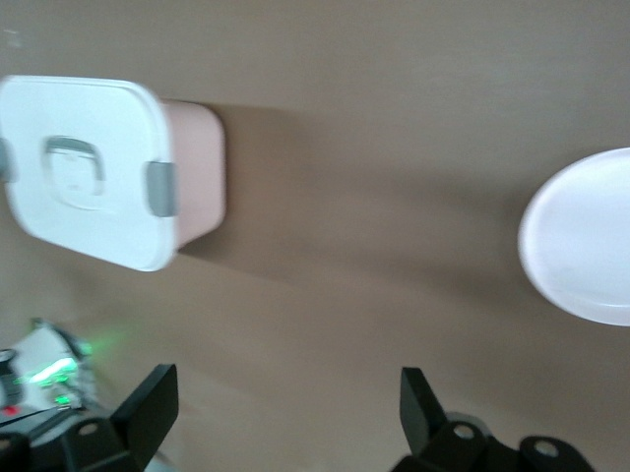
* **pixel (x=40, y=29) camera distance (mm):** 685
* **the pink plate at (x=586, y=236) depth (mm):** 401
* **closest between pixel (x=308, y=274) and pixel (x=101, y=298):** pixel (x=308, y=274)
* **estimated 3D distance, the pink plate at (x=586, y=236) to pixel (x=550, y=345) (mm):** 139
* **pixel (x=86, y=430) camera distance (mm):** 104
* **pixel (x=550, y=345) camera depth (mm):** 450
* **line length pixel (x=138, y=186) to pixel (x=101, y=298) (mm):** 482
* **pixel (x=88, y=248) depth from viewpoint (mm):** 531
